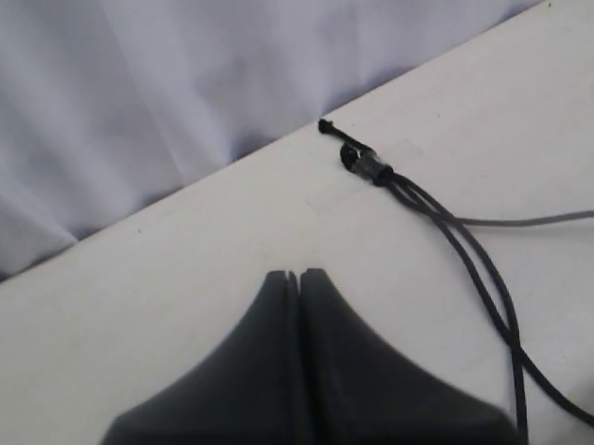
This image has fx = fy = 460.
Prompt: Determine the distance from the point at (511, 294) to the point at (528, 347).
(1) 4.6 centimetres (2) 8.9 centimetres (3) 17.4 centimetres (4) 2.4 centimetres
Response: (1) 4.6 centimetres

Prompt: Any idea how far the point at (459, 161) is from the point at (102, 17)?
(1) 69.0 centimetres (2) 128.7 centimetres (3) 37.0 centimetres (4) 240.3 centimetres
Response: (3) 37.0 centimetres

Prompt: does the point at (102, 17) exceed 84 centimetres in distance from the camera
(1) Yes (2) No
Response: (2) No

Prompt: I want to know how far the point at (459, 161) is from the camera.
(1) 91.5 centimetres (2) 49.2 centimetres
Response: (2) 49.2 centimetres

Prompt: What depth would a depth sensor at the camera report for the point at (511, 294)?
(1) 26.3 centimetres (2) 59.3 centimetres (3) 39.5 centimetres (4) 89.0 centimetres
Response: (3) 39.5 centimetres

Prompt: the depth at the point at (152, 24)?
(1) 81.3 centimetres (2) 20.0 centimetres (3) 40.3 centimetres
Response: (3) 40.3 centimetres

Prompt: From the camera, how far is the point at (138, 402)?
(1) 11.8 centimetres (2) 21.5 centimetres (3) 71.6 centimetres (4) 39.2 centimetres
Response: (4) 39.2 centimetres

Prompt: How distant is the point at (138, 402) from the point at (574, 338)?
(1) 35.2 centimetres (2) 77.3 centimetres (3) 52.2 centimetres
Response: (1) 35.2 centimetres

